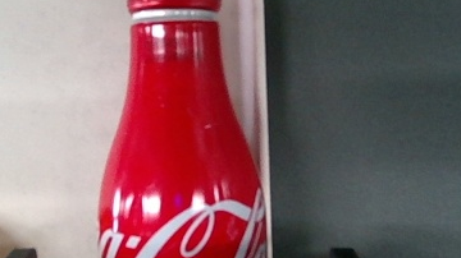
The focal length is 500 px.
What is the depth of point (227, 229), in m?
0.133
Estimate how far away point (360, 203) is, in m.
0.179
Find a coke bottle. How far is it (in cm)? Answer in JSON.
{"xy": [182, 210], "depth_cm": 13.2}
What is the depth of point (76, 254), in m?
0.188
